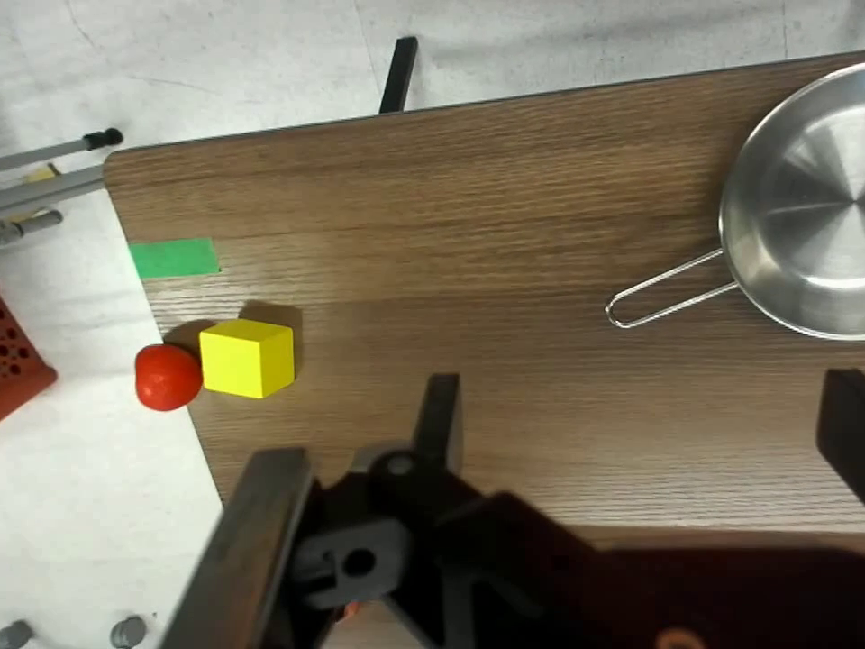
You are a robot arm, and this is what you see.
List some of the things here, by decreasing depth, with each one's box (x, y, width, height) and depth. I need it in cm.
- red ball: [135, 344, 68, 67]; 41.6 cm
- green tape: [129, 238, 91, 41]; 41.5 cm
- yellow cube: [199, 319, 96, 79]; 40.0 cm

